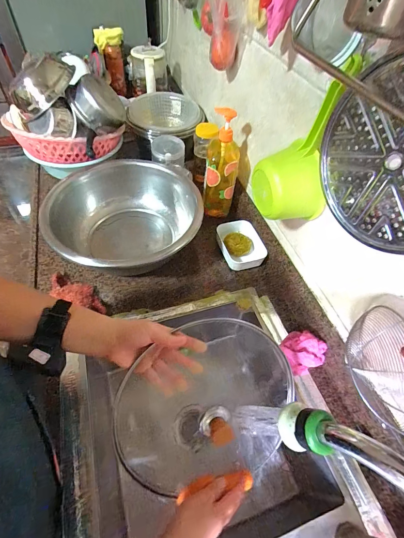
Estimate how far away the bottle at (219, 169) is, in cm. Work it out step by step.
Opposite edges: (228, 107), (217, 218)
Real span ≈ 31.1 cm
Apparent span = sqrt((228 - 217)^2 + (218 - 107)^2) = 112 px
Focal length ≈ 280 px
Distance = focal length * real span / apparent span = 280 * 31.1 / 112 = 77.8 cm
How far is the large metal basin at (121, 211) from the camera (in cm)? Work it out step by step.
Opposite edges: (38, 218), (203, 217)
Real span ≈ 43.8 cm
Apparent span = sqrt((203 - 38)^2 + (218 - 217)^2) = 165 px
Distance = focal length * real span / apparent span = 280 * 43.8 / 165 = 74.3 cm
